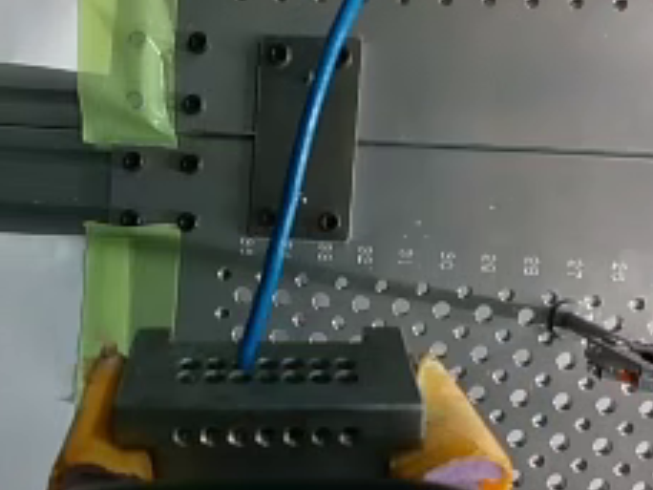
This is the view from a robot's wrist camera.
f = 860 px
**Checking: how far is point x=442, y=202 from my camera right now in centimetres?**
43.1 cm

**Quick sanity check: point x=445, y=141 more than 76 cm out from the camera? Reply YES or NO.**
NO

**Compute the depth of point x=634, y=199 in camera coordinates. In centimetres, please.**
42.7 cm

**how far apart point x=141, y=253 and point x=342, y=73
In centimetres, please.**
13.6 cm

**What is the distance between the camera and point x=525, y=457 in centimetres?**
43.2 cm

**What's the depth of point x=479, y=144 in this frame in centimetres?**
42.9 cm

